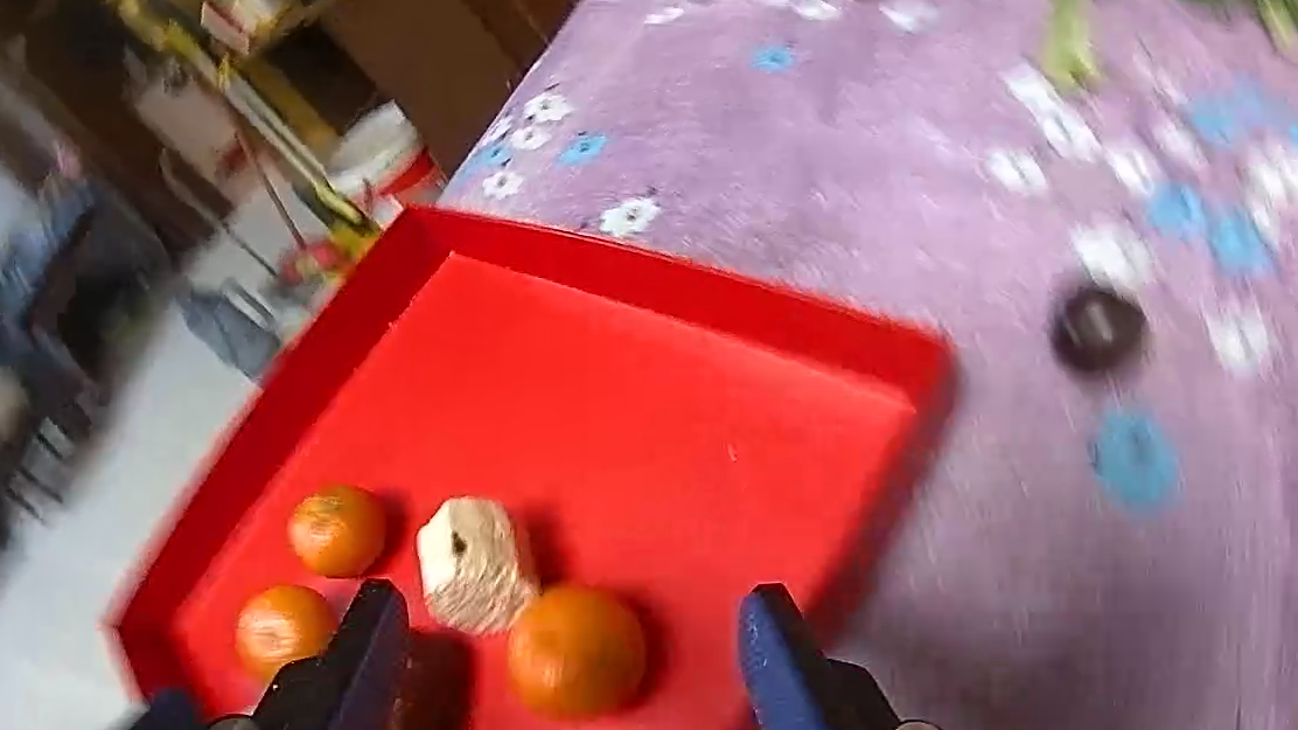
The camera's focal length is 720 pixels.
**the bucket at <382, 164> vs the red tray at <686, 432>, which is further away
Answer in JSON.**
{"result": "bucket"}

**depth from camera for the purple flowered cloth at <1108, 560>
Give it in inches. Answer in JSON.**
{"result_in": 5.1}

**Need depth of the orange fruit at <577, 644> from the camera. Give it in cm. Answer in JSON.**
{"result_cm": 16.2}

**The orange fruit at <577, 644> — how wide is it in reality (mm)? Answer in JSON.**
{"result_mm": 33}

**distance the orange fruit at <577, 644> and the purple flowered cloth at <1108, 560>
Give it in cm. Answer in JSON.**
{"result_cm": 13.0}

